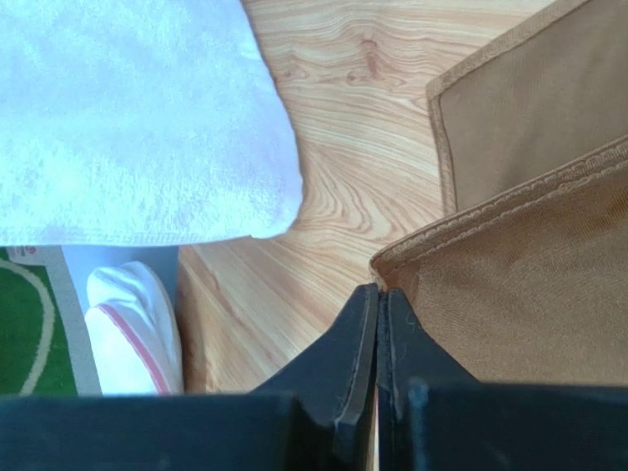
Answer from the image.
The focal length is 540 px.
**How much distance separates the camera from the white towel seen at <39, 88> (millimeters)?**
300 millimeters, roughly.

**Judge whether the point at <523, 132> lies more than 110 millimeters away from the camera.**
Yes.

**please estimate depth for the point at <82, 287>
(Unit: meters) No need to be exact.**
Roughly 0.56 meters.

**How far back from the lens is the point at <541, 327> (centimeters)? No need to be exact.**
Looks like 18 centimeters.

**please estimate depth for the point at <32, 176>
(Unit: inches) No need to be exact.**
Its depth is about 10 inches.

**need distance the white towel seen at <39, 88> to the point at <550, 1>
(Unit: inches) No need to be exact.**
The distance is about 10 inches.

